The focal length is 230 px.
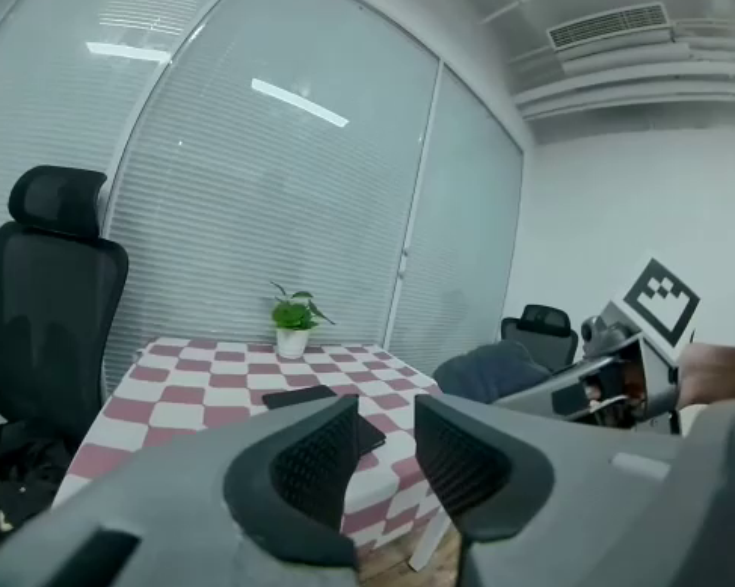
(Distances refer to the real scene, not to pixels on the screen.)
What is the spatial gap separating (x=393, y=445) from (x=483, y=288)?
1.313m

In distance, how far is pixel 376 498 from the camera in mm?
265

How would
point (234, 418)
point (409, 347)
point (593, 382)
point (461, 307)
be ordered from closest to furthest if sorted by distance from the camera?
point (593, 382) < point (234, 418) < point (409, 347) < point (461, 307)

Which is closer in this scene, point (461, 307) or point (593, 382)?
point (593, 382)

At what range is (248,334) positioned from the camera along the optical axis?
0.731 meters

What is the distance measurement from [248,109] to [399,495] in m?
1.076

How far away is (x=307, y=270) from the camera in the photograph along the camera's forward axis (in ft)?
2.655

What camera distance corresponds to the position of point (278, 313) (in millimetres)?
675

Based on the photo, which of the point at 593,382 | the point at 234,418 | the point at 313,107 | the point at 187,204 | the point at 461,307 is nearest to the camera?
the point at 593,382

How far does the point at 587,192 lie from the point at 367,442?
2202 mm

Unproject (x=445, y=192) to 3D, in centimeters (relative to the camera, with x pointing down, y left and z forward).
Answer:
(-54.3, -41.3, 110.4)

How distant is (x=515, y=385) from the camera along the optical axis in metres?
0.149

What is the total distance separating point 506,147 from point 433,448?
6.759 ft

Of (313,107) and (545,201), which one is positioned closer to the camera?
(313,107)

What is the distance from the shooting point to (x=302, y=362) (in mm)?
663

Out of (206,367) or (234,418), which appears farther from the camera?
(206,367)

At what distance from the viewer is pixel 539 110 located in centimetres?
130.7

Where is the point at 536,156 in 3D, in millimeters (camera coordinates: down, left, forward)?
(-1258, -1513, 1541)

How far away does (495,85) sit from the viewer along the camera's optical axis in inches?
48.28

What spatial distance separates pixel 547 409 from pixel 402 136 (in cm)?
112.8

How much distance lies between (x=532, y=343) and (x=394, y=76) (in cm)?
168.8

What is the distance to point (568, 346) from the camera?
110.1 centimetres

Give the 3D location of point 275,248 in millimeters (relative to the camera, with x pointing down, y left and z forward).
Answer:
(-151, 312, 740)
